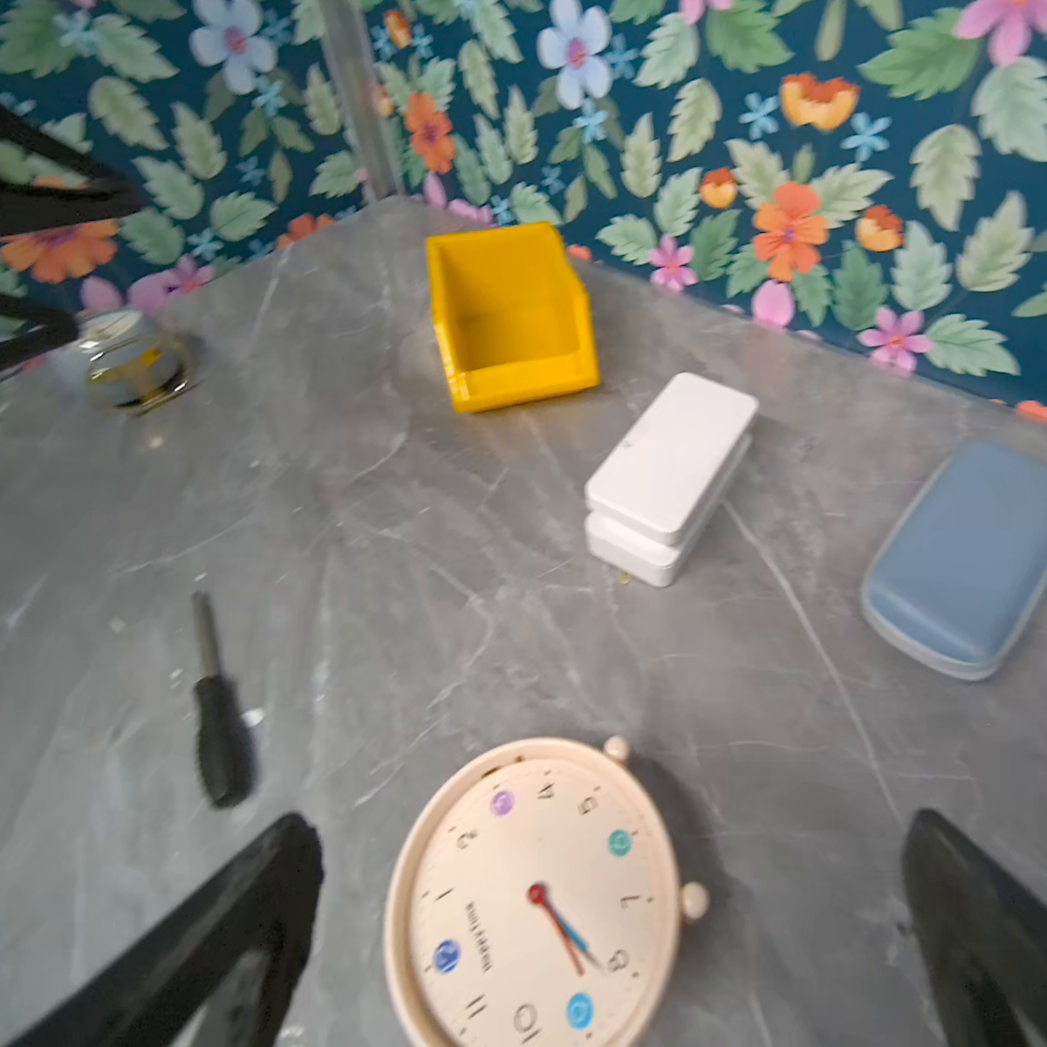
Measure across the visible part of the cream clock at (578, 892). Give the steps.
Actual size ≈ 13.6 cm
Opposite edges: (389, 892), (705, 892)
Size in pixels = 705 - 389 = 316 px
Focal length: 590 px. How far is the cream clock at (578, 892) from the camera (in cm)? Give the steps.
Distance = focal length * actual size / size in pixels = 590 * 13.6 / 316 = 25.4 cm
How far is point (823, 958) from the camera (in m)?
0.263
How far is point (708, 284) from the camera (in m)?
0.634
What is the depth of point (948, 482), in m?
0.396
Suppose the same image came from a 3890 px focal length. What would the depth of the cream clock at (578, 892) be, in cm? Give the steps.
Distance = focal length * actual size / size in pixels = 3890 * 13.6 / 316 = 167.4 cm
